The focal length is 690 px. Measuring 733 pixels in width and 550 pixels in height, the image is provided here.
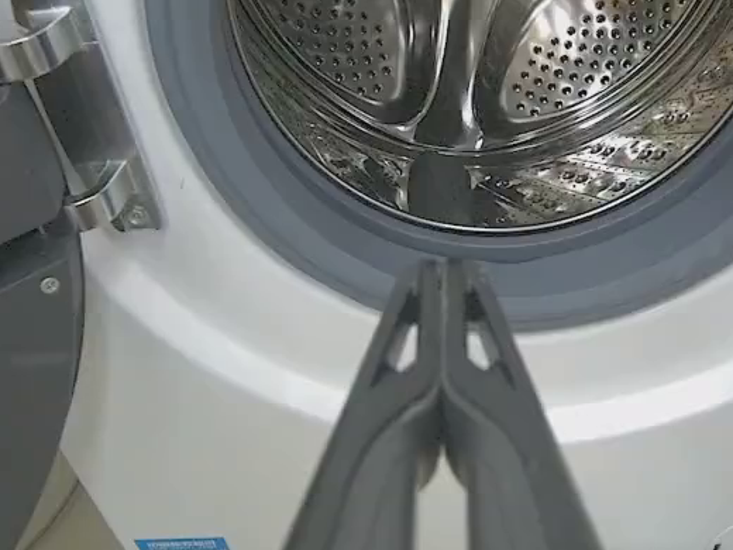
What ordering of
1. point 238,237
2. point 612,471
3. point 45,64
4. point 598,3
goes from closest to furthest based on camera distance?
1. point 45,64
2. point 238,237
3. point 612,471
4. point 598,3

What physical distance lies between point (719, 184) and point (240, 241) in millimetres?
270

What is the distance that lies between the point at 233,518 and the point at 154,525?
0.197 ft

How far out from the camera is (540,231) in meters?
0.457

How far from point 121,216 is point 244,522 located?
255 millimetres

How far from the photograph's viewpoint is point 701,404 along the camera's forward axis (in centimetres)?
40.9

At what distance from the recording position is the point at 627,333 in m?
0.403

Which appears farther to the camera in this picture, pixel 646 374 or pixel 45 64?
pixel 646 374

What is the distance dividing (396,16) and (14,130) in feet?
1.442

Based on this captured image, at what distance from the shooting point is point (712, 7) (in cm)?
60.6

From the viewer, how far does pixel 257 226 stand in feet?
1.231

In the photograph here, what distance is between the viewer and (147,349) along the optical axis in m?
0.413

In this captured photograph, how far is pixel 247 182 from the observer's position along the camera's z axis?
0.360 meters

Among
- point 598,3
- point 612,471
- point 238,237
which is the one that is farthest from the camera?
point 598,3

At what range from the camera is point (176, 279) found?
1.327 ft

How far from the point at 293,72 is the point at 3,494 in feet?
1.411

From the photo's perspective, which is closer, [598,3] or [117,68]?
[117,68]

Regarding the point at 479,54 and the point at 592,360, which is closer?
the point at 592,360

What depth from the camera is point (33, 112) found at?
305mm

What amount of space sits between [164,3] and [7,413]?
0.651ft

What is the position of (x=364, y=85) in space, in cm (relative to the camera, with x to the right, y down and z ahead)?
(-0.4, -18.8, 68.4)

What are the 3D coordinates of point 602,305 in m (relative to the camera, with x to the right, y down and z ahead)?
(0.134, 0.018, 0.387)

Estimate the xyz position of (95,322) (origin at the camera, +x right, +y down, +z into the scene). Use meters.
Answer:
(-0.149, 0.026, 0.404)
